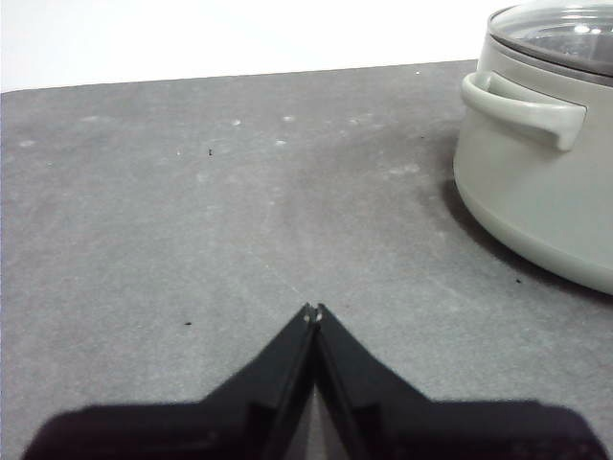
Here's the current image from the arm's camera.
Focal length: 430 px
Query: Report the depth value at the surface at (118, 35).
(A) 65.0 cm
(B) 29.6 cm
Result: (A)
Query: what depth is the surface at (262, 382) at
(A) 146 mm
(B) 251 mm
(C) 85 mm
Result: (C)
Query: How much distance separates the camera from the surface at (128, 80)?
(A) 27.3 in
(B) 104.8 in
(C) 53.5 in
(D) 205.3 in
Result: (A)
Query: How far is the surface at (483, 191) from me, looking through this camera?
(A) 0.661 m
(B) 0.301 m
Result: (B)
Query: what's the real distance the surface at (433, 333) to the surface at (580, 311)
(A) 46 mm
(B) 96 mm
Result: (B)
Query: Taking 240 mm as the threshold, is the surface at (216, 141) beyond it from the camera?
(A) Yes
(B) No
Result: (A)
